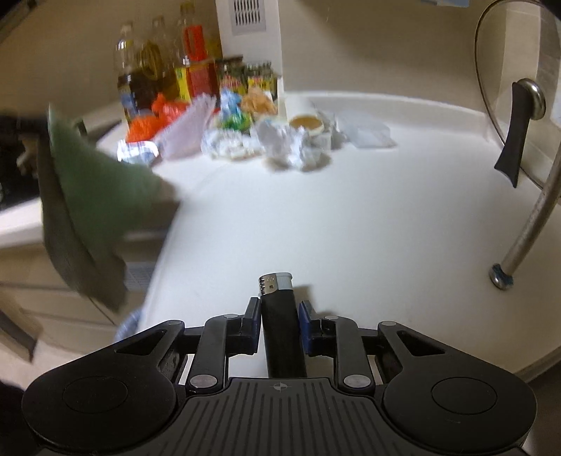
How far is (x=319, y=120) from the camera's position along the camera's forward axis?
0.323 meters

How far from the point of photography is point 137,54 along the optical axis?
16.51 inches

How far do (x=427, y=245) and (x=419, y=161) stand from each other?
172mm

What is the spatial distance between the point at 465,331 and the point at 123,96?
722 millimetres

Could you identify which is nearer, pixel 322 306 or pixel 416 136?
pixel 322 306

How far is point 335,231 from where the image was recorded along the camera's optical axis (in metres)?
0.239

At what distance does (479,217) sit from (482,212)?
15 millimetres

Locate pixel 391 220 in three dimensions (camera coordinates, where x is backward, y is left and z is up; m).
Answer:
(-0.245, -0.113, 0.020)

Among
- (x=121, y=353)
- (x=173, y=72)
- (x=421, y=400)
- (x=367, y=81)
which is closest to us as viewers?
(x=421, y=400)

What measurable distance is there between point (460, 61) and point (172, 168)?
1.822ft

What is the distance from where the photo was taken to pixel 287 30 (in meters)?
0.321

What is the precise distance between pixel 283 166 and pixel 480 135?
0.455 m

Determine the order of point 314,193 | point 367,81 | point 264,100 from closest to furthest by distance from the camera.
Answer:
point 314,193, point 367,81, point 264,100

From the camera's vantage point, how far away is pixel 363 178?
29.8cm

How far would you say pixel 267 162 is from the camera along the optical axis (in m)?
0.337

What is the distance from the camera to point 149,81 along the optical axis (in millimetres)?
472

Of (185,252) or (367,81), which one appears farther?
(367,81)

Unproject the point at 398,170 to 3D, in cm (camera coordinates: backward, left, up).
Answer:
(-31.0, -15.9, 9.2)

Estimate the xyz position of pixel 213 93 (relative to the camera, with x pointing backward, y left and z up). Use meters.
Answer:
(-0.554, 0.158, 0.360)

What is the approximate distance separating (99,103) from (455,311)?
1084 millimetres

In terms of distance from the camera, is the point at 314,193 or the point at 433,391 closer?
the point at 433,391

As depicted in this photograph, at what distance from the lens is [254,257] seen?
224 millimetres

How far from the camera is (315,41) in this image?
0.333 meters
